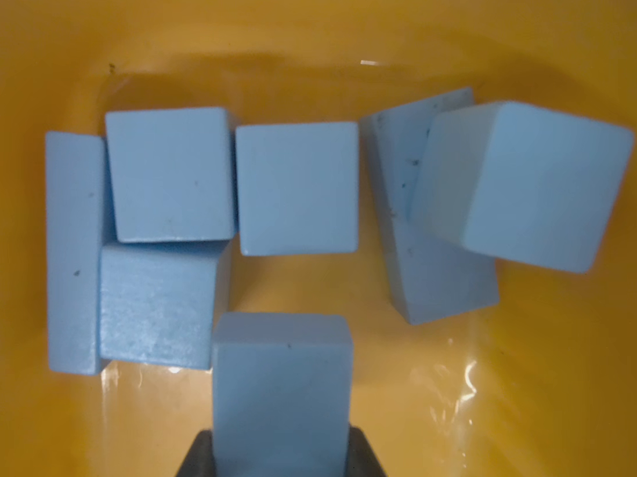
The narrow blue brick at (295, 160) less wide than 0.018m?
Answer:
No
